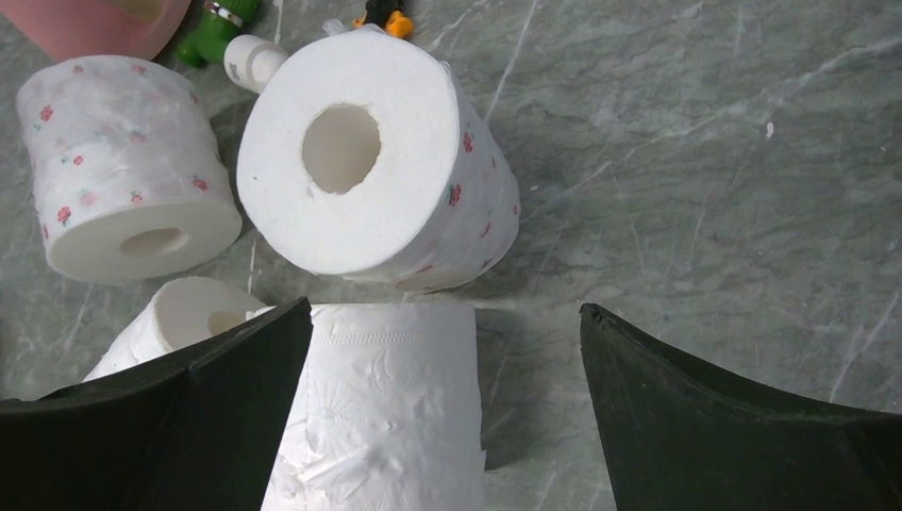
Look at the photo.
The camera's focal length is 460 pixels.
Q: To close the gap between the rose-dotted paper towel roll at pixel (139, 217) and the plain embossed roll at pixel (380, 451) by moving only the rose-dotted paper towel roll at pixel (139, 217), which way should the arm slide it in the image, left or right?
A: right
Q: Swiping on a touchscreen showing this image from the rose-dotted paper towel roll at pixel (139, 217) straight over to the plain embossed roll at pixel (380, 451), would the swipe go left or right?
A: right
Q: With focus locked on the rose-dotted paper towel roll at pixel (139, 217), does the plain embossed roll at pixel (380, 451) sit behind the focus or in front of the focus?
A: in front of the focus
